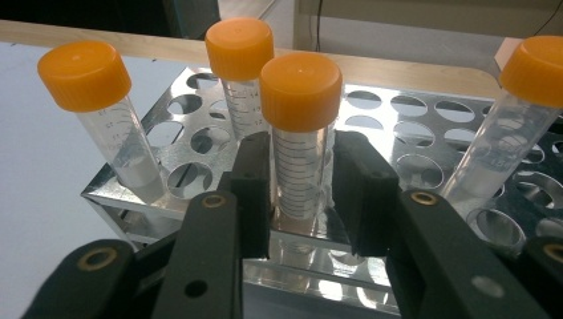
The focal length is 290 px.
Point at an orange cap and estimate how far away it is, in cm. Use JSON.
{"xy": [82, 72], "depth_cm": 7.6}
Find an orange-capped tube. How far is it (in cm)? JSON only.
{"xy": [302, 76], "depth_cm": 6.9}
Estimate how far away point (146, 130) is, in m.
0.141
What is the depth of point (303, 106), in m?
0.067
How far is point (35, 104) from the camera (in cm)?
28.0
